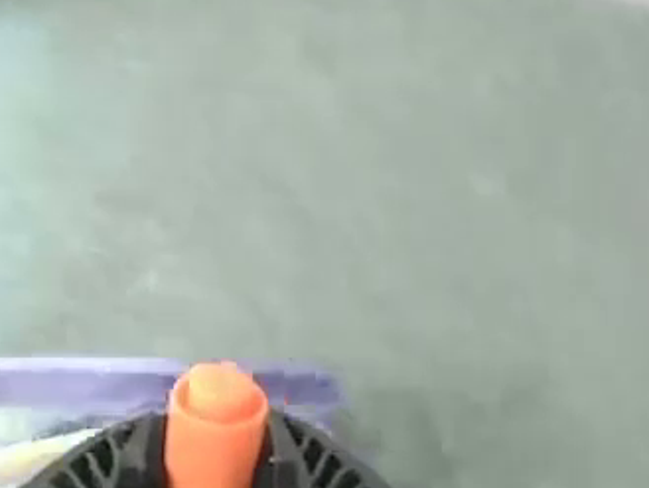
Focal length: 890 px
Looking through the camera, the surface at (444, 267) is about 44.2 centimetres away.
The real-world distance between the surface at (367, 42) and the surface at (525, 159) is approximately 12.1 centimetres.
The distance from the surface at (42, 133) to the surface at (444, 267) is 25.2 centimetres.
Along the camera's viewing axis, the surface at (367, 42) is 52.9 centimetres out.
